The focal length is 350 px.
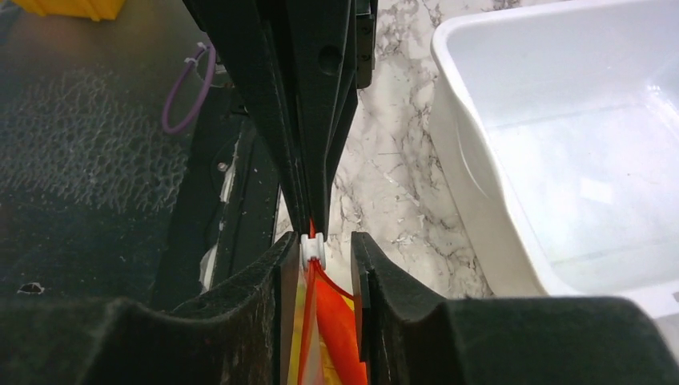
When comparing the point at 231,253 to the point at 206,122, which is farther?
the point at 206,122

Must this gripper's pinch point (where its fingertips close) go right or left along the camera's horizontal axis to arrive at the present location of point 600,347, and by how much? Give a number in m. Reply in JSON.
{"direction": "right", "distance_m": 0.031}

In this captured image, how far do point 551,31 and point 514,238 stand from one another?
0.914 ft

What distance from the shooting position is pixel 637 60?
1.545ft

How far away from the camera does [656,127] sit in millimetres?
482

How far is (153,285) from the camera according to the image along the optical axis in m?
0.382

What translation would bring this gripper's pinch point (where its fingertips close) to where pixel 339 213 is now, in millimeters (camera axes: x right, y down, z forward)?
(3, 5, 276)

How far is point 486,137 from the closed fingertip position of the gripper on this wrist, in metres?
0.210

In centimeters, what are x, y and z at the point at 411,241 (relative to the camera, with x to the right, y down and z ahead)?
(8.2, 5.5, 41.1)

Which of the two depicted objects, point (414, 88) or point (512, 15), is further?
point (414, 88)

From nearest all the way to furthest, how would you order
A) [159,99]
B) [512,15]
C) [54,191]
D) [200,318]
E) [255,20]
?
[200,318] < [255,20] < [512,15] < [54,191] < [159,99]

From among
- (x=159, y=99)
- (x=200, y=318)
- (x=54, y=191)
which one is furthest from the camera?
(x=159, y=99)

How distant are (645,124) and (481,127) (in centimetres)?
36.0

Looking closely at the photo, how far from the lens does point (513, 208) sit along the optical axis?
271 mm

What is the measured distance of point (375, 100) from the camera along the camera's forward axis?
1.647 ft

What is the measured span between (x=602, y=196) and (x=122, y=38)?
28.87 inches

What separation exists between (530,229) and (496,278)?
0.109 meters

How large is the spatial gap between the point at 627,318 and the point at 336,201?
0.400 metres

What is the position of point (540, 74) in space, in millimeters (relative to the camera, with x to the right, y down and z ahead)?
(258, -156, 449)

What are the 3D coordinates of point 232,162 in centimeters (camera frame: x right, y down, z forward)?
(-14.2, -4.2, 45.1)

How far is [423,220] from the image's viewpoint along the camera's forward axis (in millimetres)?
423

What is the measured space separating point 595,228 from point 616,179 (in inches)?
3.32

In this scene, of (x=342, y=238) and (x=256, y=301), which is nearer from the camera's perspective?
(x=256, y=301)

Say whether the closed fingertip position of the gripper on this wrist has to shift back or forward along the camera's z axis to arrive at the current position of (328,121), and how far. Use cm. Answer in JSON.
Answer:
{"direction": "back", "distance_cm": 2.0}

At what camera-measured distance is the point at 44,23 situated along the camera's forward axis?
560mm

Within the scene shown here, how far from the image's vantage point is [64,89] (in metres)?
0.503

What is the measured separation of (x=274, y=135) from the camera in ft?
0.428
